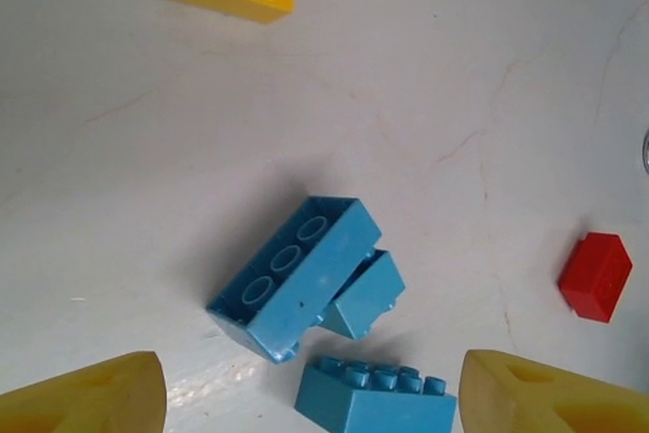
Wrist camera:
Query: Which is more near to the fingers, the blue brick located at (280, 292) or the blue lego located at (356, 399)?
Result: The blue brick
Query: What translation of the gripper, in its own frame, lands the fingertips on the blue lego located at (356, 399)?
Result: 18 mm right, then 83 mm down, then 69 mm forward
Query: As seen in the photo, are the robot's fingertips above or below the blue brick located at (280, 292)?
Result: Below
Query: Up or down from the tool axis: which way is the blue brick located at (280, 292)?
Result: Down
